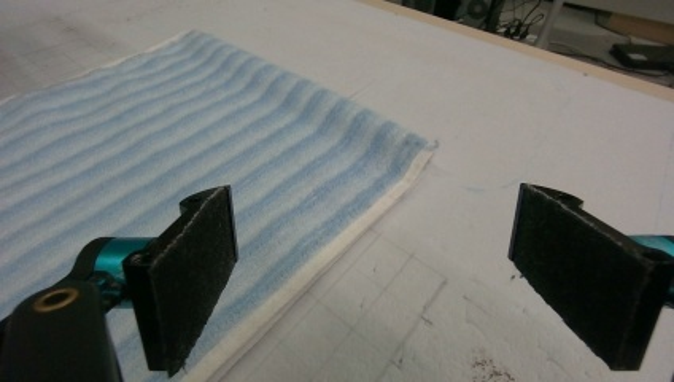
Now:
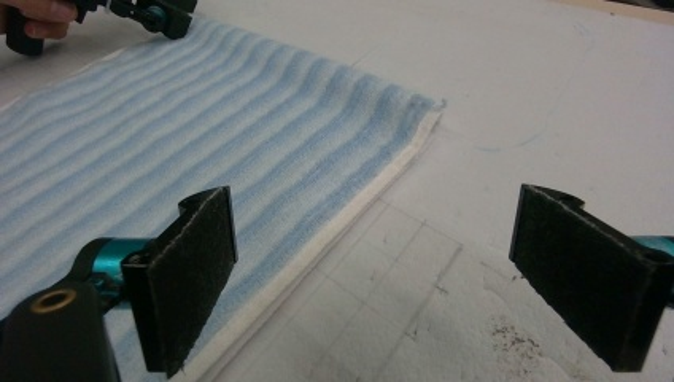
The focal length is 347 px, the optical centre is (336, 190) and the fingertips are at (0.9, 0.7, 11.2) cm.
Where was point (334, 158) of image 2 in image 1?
[331, 186]
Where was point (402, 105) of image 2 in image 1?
[398, 142]
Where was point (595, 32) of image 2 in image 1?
[571, 89]
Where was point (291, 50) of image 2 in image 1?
[294, 77]
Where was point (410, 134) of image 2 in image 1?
[403, 169]
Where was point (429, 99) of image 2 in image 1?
[423, 139]
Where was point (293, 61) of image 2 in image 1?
[295, 88]
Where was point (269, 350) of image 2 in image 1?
[259, 372]
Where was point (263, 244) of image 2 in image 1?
[258, 265]
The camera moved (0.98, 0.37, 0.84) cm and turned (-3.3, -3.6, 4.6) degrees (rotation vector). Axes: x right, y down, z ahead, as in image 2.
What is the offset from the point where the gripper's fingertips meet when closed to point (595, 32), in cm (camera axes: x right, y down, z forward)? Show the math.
In image 1: (571, 89)
Lens distortion: small
Without the rotation = (571, 89) rotated by (3.3, 3.6, -4.6) degrees = (599, 41)
Shift in y = 41 - 32 = 9 px, too small to triangulate
Depth by eye ~ 25.7 cm
Right of the camera ~ 19.4 cm
Down from the camera ~ -11.8 cm
Offset = (right, down, depth) - fingertips = (19.4, -11.8, 25.7) - (0.9, 0.7, 11.2) = (18.5, -12.5, 14.5) cm
If I closed now, would that point be between the fingertips? no
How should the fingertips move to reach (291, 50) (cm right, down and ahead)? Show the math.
In image 1: (294, 77)
Lens distortion: small
Without the rotation = (294, 77) rotated by (3.3, 3.6, -4.6) degrees = (305, 58)
Shift in x = 305 - 291 = 14 px
Pixels from centre = 305 - 336 = -31 px
Depth = (focal length * move right - pixels from centre * move ahead) / shift = (347 * 0.98 - (-31) * 0.84) / 14 = (340.06 - (-26.04)) / 14 = 366.1 / 14 = 26.2 cm
Right of the camera = (x - centre x) * depth / focal length = (291 - 336) * 26.2 / 347 = -3.4 cm
Down from the camera = (y - centre y) * depth / focal length = (50 - 190) * 26.2 / 347 = -10.6 cm
Offset = (right, down, depth) - fingertips = (-3.4, -10.6, 26.2) - (0.9, 0.7, 11.2) = (-4.3, -11.3, 15.0) cm
If I closed now, would that point be between the fingertips? no
